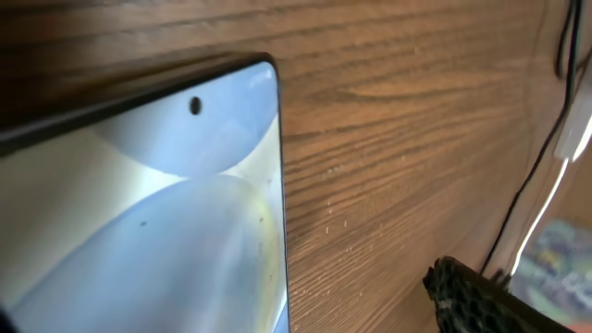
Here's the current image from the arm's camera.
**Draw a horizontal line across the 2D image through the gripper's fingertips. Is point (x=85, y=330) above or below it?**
Below

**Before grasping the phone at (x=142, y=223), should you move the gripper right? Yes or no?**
No

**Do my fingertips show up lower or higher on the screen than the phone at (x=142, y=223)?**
Lower

